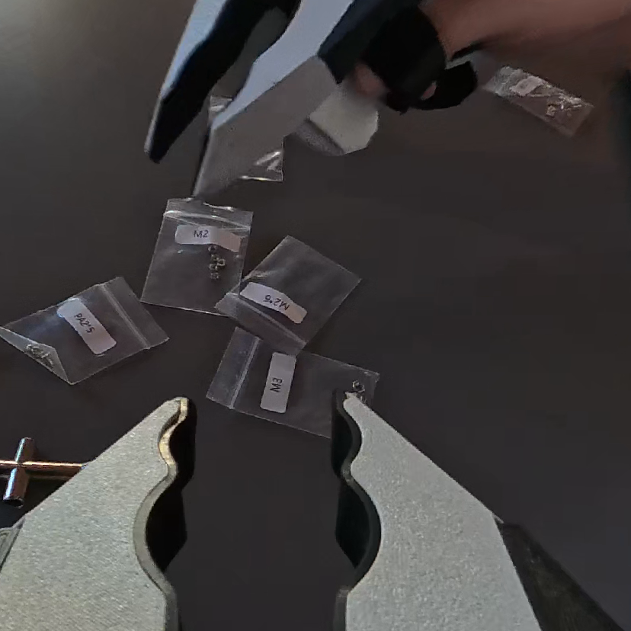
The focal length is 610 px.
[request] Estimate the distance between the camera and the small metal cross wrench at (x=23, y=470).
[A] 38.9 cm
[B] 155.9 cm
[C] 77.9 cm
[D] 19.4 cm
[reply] D
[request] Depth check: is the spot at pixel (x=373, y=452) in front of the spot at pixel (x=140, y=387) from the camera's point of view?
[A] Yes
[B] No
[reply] A
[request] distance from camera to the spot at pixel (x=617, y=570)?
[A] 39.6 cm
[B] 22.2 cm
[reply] B
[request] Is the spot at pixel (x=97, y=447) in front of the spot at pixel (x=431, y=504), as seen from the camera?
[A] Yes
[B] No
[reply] B
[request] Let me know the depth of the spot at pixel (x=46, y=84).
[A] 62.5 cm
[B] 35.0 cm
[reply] B
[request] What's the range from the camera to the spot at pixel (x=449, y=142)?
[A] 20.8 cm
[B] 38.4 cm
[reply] B
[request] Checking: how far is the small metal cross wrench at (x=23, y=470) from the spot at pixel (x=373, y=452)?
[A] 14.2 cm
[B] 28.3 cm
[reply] A
